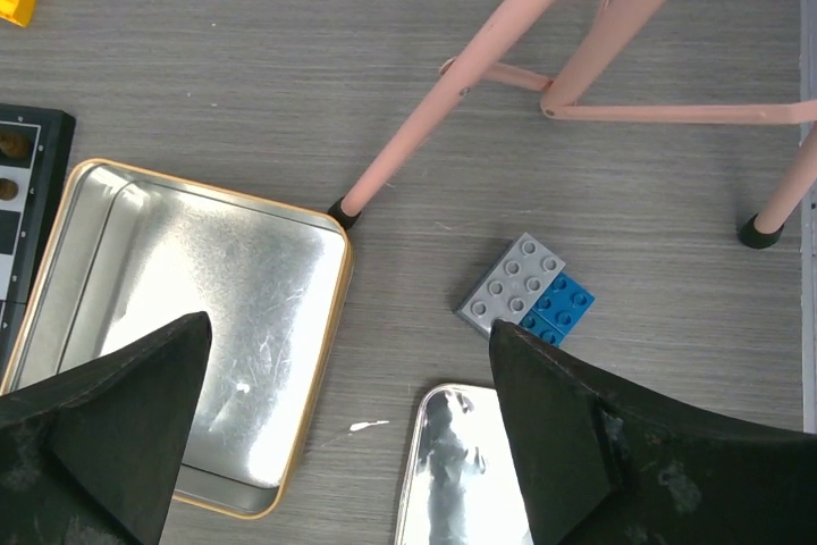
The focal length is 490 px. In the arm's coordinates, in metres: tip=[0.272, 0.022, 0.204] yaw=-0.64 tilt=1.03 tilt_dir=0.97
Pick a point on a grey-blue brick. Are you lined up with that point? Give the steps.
Grey-blue brick: pixel (528, 290)
Where the gripper would land if it went straight down: (371, 340)
Error right in the picture: about 0.097 m
Error up in the picture: about 0.029 m
Picture right, in the arm's axes = (cos(yaw), sin(yaw)) = (cos(-0.64), sin(-0.64)) = (0.802, -0.597)
Picture up, in the arm's axes = (-sin(yaw), cos(yaw)) = (0.597, 0.802)
Move = error right * picture right + error up * picture up = 0.097 * (0.802, -0.597) + 0.029 * (0.597, 0.802) = (0.095, -0.035) m
Goal = tip + move = (0.272, 0.022) + (0.095, -0.035) = (0.367, -0.013) m
Distance to move = sqrt(0.095^2 + (-0.035)^2) = 0.101 m
Lined up (within 0.02 m)? 0.101 >= 0.02, so no
